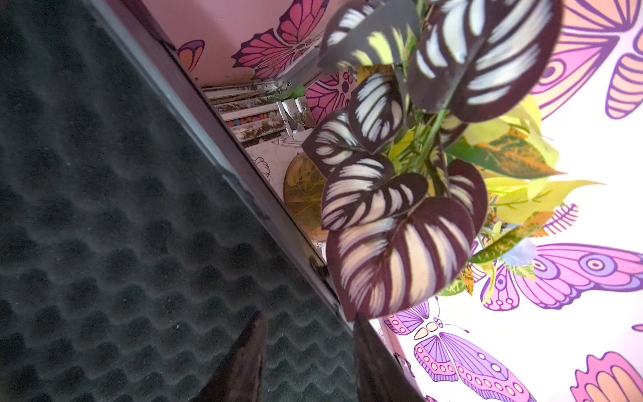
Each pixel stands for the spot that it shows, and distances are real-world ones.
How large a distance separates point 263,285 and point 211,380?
0.064 m

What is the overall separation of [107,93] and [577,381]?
1.708ft

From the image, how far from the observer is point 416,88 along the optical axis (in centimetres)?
11.0

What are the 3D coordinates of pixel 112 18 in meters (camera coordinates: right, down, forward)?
(-0.069, -0.058, 0.077)

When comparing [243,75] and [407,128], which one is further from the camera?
[243,75]

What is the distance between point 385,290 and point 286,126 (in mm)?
291

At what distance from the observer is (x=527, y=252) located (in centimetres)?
22.0

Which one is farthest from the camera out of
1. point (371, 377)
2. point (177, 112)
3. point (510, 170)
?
point (510, 170)

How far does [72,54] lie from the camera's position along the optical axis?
0.080 meters

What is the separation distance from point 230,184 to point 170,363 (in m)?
0.116

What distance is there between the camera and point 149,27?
0.087 metres

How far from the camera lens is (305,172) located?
1.041 feet

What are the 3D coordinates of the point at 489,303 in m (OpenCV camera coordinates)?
(0.253, 0.142, 0.320)

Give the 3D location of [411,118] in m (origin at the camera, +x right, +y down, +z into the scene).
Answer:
(0.053, -0.040, 0.120)

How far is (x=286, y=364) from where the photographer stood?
0.495 feet

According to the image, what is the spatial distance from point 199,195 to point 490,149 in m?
0.150

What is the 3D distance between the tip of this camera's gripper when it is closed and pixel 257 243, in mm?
45

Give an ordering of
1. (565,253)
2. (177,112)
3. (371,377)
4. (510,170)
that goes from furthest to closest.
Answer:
(565,253), (510,170), (177,112), (371,377)

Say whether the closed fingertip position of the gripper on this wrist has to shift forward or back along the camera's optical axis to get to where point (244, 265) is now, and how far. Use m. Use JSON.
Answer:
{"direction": "forward", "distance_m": 0.024}

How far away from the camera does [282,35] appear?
0.272 meters

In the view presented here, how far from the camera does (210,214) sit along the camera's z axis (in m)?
0.107

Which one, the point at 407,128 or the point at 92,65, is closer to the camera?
the point at 92,65

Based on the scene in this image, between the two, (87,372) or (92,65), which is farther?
(87,372)

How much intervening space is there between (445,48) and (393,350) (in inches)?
20.37

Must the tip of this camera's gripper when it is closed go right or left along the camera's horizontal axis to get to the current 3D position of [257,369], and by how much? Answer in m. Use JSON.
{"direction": "left", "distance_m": 0.019}

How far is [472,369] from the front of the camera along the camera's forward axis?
14.98 inches

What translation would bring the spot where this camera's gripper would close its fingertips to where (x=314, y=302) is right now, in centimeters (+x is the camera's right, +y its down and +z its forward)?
(0.2, 1.0, 4.2)
